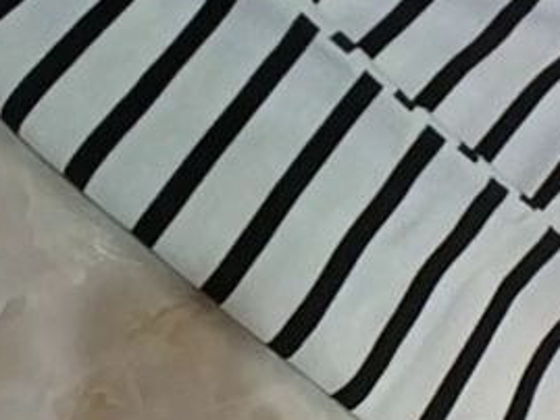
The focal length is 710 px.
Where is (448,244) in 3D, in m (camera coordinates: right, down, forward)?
(0.038, 0.008, 0.156)

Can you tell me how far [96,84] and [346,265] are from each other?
0.07 meters

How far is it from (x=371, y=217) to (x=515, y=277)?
38 mm

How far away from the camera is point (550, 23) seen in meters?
0.17

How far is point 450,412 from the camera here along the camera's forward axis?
0.518ft

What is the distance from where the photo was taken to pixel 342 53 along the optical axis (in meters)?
0.15

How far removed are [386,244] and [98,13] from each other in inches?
3.18

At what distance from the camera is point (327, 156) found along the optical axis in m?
0.15

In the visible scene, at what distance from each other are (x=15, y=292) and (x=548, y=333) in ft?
0.40

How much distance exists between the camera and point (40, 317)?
14.6 centimetres

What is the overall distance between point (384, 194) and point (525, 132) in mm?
40

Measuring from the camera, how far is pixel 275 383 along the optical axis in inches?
6.06

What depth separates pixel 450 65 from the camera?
161mm

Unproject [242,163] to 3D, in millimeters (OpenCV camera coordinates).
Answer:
(-8, -10, 151)

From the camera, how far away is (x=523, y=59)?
164 millimetres

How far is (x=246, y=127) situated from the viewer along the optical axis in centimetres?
15.1

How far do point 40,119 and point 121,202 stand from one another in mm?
25

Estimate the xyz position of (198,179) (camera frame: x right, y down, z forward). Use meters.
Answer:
(-0.017, -0.006, 0.149)
